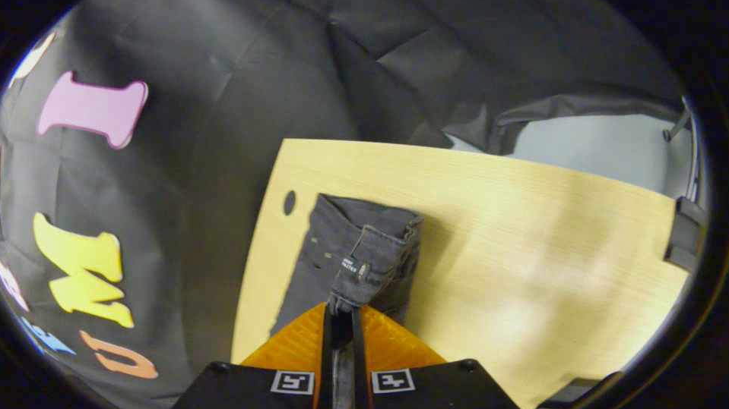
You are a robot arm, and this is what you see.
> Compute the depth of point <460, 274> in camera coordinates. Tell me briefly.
Along the camera's viewing axis, point <460, 274> is 22 centimeters out.
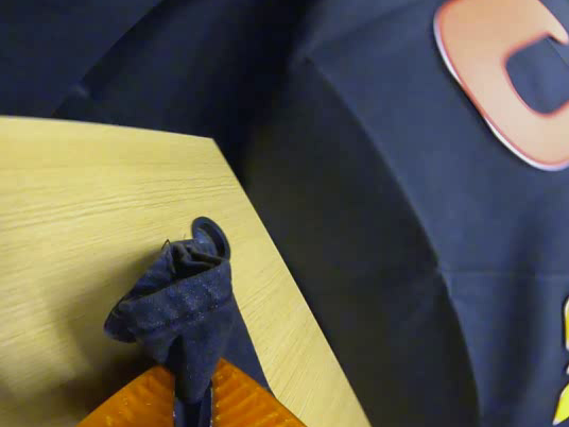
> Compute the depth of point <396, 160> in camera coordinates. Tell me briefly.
Along the camera's viewing axis, point <396, 160> is 38 centimeters out.
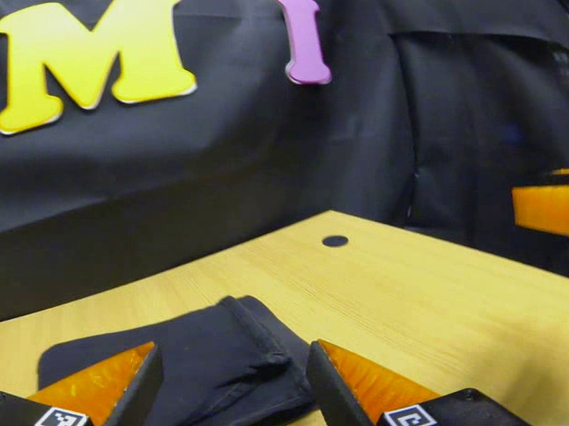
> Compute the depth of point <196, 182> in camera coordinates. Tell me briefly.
Along the camera's viewing axis, point <196, 182> is 52 centimeters out.
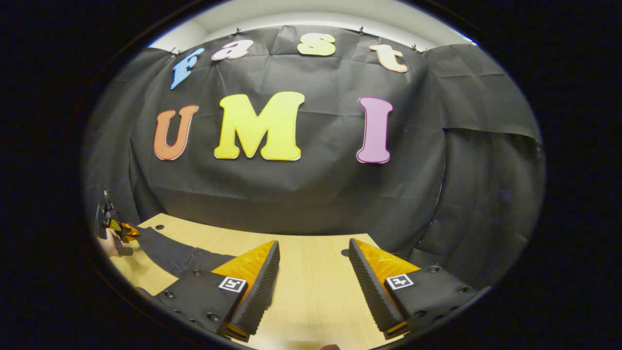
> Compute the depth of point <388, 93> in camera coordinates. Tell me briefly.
Along the camera's viewing axis, point <388, 93> is 63 centimeters out.
